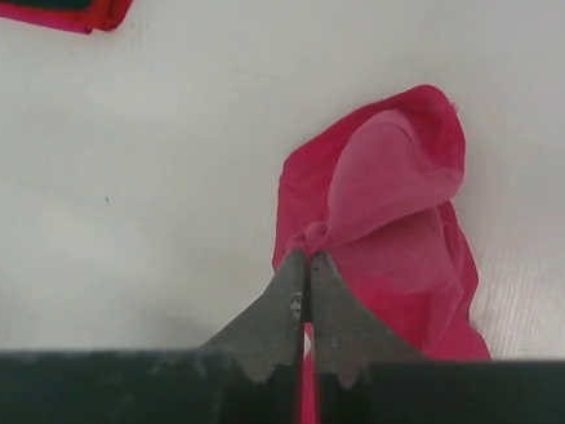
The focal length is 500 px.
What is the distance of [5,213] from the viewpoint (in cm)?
62.3

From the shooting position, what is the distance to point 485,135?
459 mm

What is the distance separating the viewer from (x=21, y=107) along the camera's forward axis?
629mm

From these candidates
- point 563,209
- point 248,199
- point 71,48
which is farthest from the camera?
point 71,48

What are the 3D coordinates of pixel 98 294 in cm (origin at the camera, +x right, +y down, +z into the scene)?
(-20.4, 9.2, 57.3)

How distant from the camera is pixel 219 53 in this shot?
21.69 inches

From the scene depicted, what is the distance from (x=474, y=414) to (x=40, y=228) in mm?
646

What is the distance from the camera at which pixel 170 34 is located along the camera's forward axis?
0.572m

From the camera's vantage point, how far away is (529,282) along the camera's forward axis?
17.25 inches

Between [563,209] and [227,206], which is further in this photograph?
[227,206]

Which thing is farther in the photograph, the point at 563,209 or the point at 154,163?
the point at 154,163

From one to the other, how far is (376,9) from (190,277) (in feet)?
1.107

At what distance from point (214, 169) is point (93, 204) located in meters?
0.154

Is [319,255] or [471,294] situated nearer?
[319,255]

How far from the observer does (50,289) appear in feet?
1.949

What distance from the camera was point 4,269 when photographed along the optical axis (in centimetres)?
61.7

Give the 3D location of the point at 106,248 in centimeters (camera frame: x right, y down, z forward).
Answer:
(-19.6, 4.0, 57.5)

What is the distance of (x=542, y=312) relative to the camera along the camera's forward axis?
17.05 inches

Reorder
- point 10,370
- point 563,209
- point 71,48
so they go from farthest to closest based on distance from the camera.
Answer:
1. point 71,48
2. point 563,209
3. point 10,370

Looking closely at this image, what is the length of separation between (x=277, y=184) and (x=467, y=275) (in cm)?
20.5

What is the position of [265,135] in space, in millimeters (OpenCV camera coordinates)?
(-18, -80, 526)

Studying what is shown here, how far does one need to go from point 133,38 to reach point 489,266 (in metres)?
0.461

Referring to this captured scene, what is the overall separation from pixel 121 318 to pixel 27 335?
127mm
